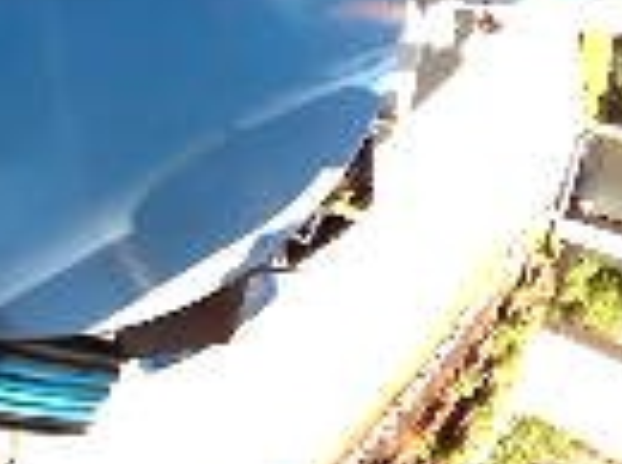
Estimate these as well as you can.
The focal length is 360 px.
How much more distant than point column 122, row 423 is point column 394, row 394 in feet? Number only. -> 9.4
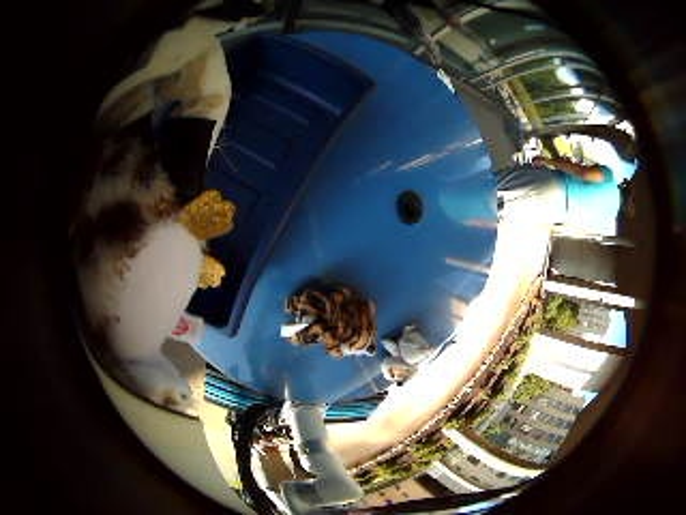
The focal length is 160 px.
How much more distant than point column 301, row 322 is point column 434, row 149 in feet? Number only. -> 0.5
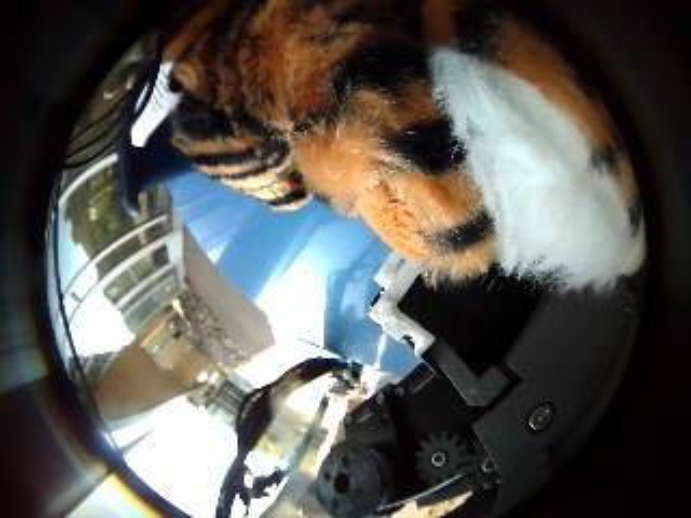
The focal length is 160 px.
How much more distant than point column 312, row 275 is point column 329, row 342 in feet? Number only. -> 0.2
